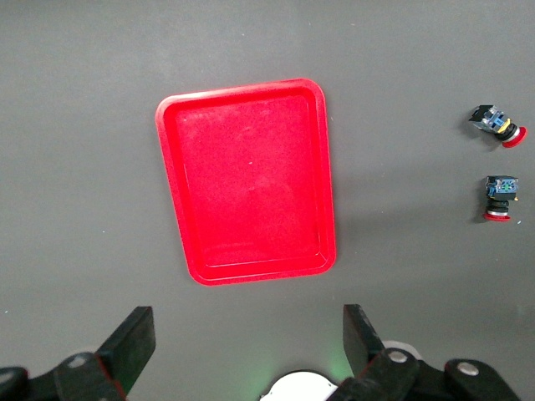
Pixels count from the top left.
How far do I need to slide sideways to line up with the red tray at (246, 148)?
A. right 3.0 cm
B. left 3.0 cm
B
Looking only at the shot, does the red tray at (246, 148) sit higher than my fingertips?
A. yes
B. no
A
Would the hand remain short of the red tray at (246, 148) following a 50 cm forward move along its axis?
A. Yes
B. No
B
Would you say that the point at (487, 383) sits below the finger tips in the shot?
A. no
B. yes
B
